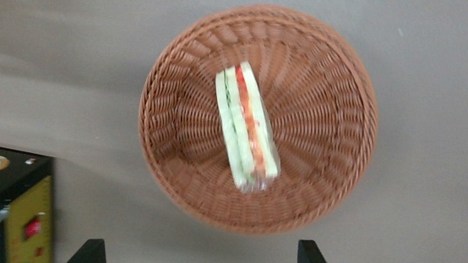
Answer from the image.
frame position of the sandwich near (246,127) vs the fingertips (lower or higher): higher
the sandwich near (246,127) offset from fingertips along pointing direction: 0.21m
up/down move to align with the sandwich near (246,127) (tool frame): up 0.03m
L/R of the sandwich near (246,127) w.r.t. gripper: right
